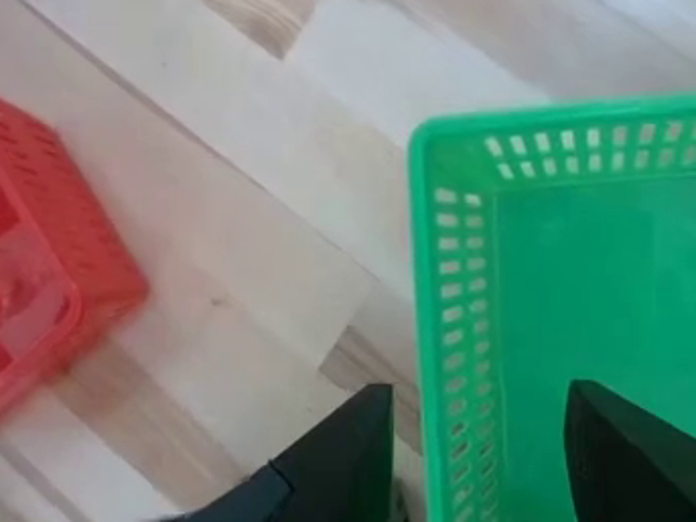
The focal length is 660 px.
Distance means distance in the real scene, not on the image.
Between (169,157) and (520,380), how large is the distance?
0.166 m

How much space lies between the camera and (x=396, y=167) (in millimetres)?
243

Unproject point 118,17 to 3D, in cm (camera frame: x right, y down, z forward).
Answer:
(-9.3, -9.9, 28.5)

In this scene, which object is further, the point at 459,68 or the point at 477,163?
the point at 459,68

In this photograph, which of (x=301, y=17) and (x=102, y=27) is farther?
(x=102, y=27)

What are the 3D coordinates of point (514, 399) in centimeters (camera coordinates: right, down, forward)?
(6.0, 4.9, 22.8)

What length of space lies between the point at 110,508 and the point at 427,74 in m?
0.228

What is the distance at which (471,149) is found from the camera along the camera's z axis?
186mm

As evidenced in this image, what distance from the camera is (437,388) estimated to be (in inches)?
6.96

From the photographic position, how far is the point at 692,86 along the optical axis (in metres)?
0.205

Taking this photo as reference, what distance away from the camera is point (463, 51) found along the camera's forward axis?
0.233 meters

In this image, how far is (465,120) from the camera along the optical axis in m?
0.174

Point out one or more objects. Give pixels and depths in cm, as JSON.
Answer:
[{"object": "green basket", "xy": [449, 518], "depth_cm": 18.0}]

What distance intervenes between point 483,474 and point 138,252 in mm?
168

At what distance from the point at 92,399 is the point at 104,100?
128 millimetres

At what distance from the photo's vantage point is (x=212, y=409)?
0.901ft

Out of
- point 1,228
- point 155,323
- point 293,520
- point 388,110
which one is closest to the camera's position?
point 293,520

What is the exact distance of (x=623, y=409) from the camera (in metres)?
0.088
